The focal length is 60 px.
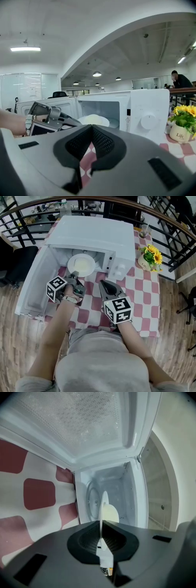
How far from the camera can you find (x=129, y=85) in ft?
16.027

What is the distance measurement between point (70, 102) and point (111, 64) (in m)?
4.367

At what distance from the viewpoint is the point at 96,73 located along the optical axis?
3153mm

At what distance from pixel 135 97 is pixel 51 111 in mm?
226

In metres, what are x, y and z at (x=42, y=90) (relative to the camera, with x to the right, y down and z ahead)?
(-2.793, -0.382, 2.285)

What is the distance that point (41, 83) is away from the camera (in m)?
2.248

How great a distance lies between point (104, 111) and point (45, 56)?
13.254ft

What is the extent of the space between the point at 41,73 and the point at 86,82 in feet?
12.398

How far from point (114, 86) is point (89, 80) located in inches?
98.39

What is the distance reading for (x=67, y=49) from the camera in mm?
2126

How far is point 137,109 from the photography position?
14.1cm

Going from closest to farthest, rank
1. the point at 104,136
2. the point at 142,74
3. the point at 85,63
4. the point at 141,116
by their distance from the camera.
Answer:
the point at 104,136
the point at 141,116
the point at 85,63
the point at 142,74

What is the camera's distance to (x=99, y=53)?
2.703m

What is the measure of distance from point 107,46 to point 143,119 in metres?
3.188

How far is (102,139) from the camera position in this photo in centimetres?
7.9

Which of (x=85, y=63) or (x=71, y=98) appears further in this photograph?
(x=85, y=63)

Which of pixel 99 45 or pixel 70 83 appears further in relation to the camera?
pixel 70 83

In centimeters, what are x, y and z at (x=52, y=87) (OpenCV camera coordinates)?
(-242.0, -57.7, 263.3)

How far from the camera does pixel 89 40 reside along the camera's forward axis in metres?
1.204

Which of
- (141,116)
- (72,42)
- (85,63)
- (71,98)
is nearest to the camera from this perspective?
(141,116)

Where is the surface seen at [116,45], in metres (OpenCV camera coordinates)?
(0.873, -2.374, 2.181)

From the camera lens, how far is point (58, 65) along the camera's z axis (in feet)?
8.783

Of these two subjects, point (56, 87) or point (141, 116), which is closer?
point (141, 116)
